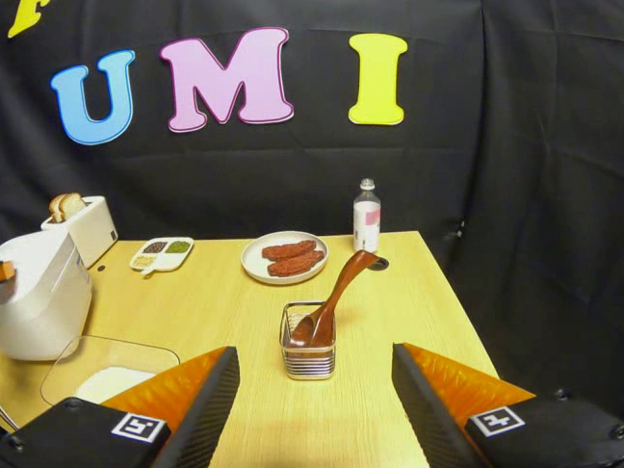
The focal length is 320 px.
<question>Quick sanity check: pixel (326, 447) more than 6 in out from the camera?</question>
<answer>Yes</answer>
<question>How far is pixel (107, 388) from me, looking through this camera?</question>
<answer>The camera is 13.4 in from pixel (107, 388).</answer>
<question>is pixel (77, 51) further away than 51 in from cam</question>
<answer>No</answer>
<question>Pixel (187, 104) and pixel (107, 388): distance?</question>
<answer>I'd say 31.3 in.</answer>
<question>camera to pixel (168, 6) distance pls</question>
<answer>22.8 in or so.</answer>
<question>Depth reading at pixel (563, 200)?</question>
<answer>23.7 in from the camera.</answer>
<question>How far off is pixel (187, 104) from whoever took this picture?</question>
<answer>Estimated at 29.6 in.</answer>
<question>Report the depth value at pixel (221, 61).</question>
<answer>Close to 27.4 in.</answer>
